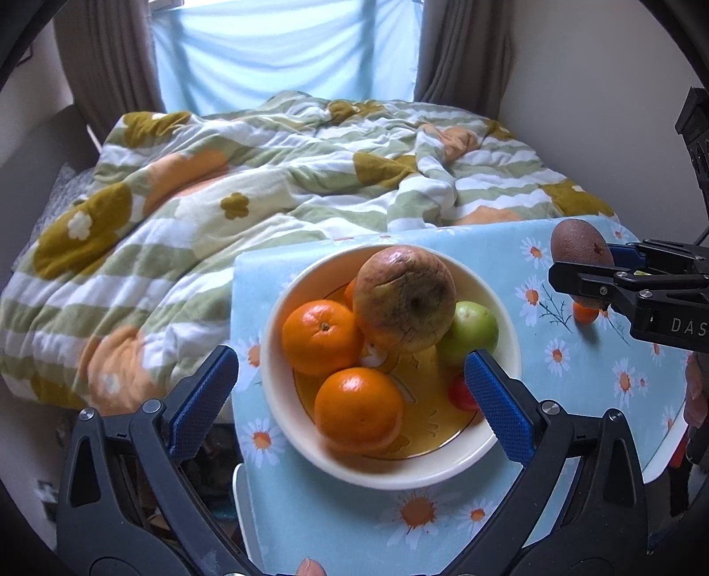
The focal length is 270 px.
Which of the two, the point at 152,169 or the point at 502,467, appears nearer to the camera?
the point at 502,467

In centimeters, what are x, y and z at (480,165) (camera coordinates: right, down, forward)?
(41.3, -34.2, 77.4)

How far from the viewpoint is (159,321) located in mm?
421

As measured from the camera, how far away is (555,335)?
229 millimetres

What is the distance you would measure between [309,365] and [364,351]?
0.188 ft

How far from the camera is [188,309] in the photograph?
1.340ft

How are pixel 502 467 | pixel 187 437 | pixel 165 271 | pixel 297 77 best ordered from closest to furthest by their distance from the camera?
pixel 187 437 → pixel 502 467 → pixel 165 271 → pixel 297 77

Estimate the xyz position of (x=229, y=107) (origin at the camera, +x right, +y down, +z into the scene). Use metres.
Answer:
(-0.623, -0.831, 1.103)

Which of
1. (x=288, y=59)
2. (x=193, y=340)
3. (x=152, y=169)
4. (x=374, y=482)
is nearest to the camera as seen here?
(x=374, y=482)

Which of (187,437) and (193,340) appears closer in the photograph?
(187,437)

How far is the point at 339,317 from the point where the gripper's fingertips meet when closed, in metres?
0.057

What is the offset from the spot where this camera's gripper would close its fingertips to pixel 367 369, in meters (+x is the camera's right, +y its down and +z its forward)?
(0.009, 0.028, 0.035)

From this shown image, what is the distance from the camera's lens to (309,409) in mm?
183

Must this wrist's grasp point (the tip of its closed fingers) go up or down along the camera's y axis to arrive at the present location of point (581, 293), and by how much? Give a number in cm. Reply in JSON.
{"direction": "up", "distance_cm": 2.2}

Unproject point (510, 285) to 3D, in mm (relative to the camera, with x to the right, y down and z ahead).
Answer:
(175, 16, 267)

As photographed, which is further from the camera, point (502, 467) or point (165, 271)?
point (165, 271)

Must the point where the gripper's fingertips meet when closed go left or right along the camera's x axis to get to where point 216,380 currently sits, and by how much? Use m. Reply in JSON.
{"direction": "left", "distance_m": 0.051}

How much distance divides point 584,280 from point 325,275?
19.4 centimetres

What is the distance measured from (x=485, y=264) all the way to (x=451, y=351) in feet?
0.471

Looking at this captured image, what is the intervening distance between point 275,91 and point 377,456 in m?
1.453

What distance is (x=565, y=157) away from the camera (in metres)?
0.809

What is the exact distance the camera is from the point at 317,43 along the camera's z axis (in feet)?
3.181

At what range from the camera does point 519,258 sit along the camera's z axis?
292mm

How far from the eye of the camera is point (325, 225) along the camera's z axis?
1.740 feet

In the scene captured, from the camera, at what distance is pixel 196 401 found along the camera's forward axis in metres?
0.071

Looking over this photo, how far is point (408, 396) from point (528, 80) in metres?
1.410

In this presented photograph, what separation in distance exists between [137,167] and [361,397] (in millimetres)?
879
